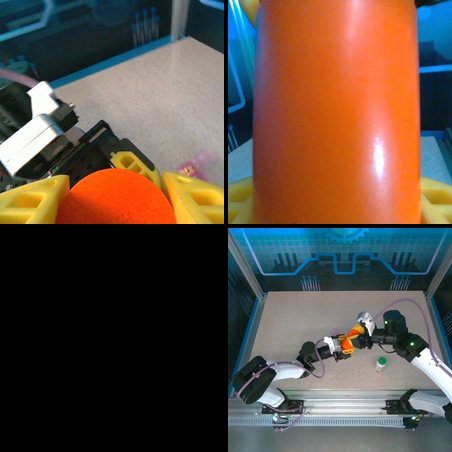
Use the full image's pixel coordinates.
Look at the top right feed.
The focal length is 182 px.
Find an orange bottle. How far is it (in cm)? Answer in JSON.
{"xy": [335, 112], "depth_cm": 4.6}
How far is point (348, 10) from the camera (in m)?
0.048
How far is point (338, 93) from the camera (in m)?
0.046
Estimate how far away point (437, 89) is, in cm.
58.6
